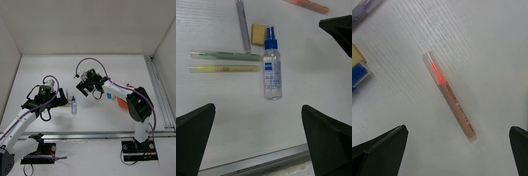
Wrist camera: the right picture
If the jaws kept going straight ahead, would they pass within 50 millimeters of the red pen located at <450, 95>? yes
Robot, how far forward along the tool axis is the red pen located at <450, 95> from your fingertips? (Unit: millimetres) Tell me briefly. 62 millimeters from the fingertips.
